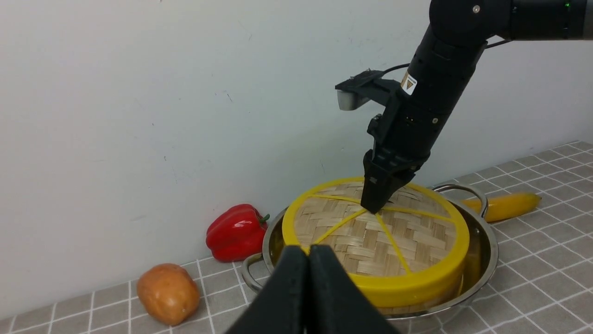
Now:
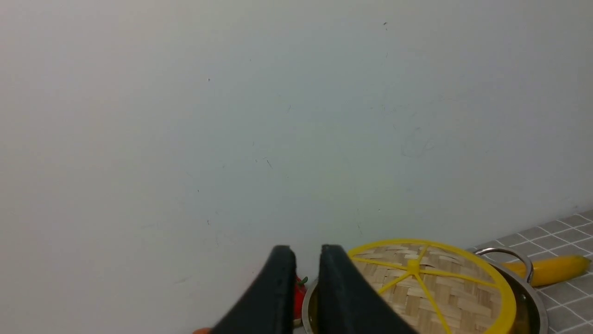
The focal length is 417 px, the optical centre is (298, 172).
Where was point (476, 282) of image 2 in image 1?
[433, 216]
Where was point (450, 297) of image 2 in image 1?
[407, 230]
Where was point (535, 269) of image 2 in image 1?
[490, 205]
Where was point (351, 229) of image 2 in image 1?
[314, 167]
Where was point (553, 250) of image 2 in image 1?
[507, 189]
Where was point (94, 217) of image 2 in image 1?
[38, 149]
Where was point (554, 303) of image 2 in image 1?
[505, 237]
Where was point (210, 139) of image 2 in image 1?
[164, 68]
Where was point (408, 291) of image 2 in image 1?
[367, 225]
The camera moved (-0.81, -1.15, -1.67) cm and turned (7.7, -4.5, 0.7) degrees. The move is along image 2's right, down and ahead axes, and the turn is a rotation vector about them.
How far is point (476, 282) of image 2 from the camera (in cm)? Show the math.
Same point in image 1: (433, 216)
Lens distortion: small
Corrected for the turn = (433, 216) rotated by (-7.7, 4.5, -0.7) degrees = (475, 274)
Parallax in y = 274 - 282 = -8 px, too small to triangulate
Depth ≈ 49.1 cm
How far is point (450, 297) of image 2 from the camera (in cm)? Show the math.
Same point in image 1: (407, 230)
Lens distortion: small
Corrected for the turn = (407, 230) rotated by (-7.7, 4.5, -0.7) degrees = (448, 289)
Parallax in y = 289 - 297 = -8 px, too small to triangulate
Depth ≈ 46.4 cm
